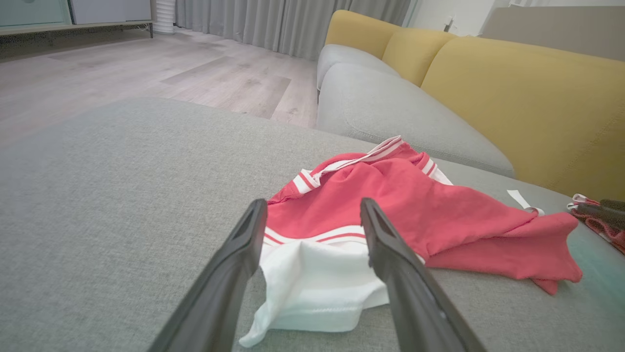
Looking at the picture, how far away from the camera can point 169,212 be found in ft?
0.675

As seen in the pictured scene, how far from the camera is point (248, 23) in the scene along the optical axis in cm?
318.1

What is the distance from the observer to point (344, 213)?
22.0cm

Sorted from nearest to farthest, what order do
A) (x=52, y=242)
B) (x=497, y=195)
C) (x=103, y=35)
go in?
(x=52, y=242) → (x=497, y=195) → (x=103, y=35)

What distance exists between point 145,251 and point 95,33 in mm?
2936

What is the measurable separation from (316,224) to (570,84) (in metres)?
0.884

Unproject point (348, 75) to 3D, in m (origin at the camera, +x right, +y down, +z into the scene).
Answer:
(0.165, -0.523, 1.107)

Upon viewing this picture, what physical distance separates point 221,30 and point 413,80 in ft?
9.616

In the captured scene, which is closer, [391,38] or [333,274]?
[333,274]

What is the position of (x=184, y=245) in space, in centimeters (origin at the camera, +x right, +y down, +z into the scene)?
(-10.1, 4.7, 18.6)

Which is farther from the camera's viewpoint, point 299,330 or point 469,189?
point 469,189

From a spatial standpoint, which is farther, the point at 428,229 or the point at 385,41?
the point at 385,41

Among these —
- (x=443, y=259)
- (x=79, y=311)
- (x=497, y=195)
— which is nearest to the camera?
(x=79, y=311)

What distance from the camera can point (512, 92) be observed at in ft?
2.650

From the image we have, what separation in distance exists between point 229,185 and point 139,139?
0.142 m

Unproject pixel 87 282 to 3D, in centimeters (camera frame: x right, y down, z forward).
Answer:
(-15.1, 6.4, 15.1)

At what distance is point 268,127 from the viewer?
1.299ft

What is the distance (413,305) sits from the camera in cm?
6.3

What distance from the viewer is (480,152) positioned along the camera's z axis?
667 millimetres

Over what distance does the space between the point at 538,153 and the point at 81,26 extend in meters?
2.635

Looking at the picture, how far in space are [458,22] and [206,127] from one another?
2.292 meters

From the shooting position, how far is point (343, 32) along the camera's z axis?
2466mm

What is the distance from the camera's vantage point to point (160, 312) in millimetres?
149
